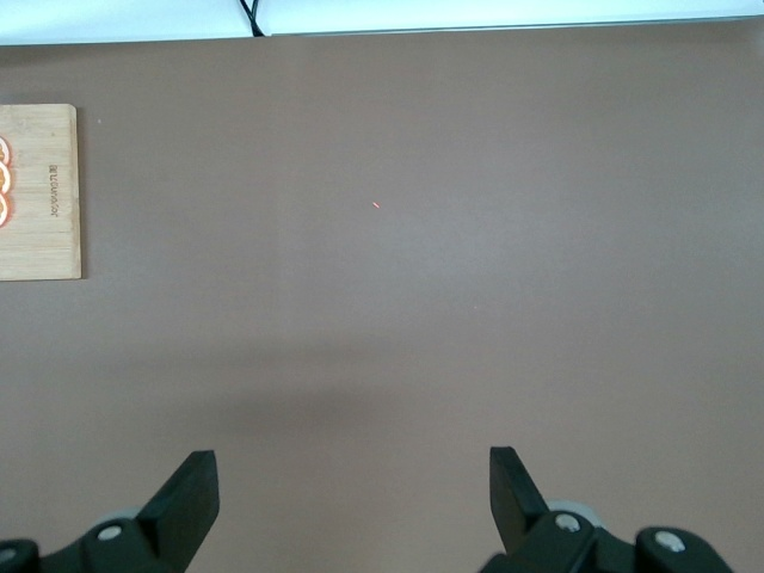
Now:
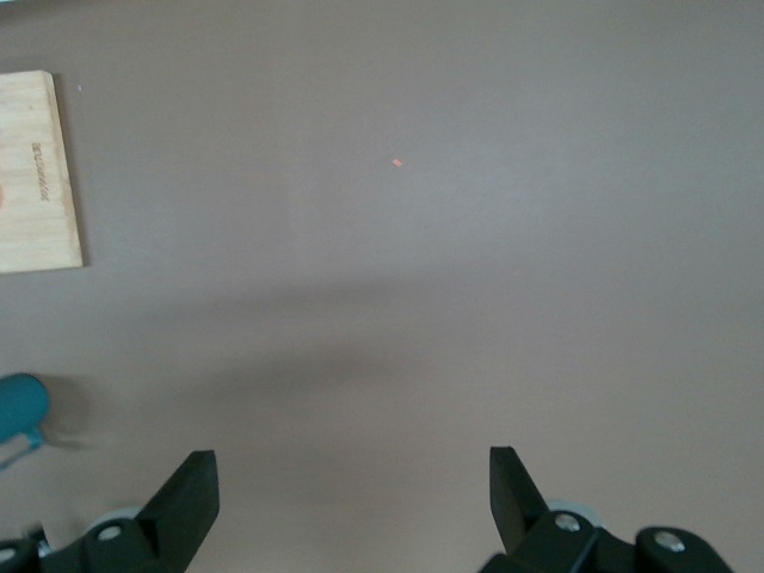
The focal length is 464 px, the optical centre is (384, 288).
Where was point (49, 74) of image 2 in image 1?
[73, 107]
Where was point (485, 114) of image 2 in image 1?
[453, 169]
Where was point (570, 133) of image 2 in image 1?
[523, 189]
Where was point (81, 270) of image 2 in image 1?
[79, 281]
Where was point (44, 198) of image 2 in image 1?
[54, 214]
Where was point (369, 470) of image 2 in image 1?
[334, 484]
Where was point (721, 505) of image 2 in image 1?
hidden
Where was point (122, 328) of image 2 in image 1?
[111, 338]
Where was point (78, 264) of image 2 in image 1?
[76, 275]
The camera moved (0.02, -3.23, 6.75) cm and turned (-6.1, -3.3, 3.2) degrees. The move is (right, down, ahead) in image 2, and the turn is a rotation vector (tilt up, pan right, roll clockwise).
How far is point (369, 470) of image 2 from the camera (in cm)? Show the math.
In image 1: (334, 484)
Lens distortion: small
With the camera's turn undone = (334, 484) rotated by (6.1, 3.3, -3.2) degrees = (371, 429)
Parallax in y = 429 − 470 = -41 px
Pixels from centre = 429 − 288 = 141 px
Depth = (focal length × move down − pixels from centre × move ahead) / parallax = (464 × (-3.23) − 141 × 6.75) / (-41) = (-1498.72 − 951.75) / (-41) = -2450.47 / (-41) = 59.8 cm
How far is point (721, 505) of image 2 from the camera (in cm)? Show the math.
In image 1: hidden, so can't triangulate
Depth by eye ≈ 57.7 cm
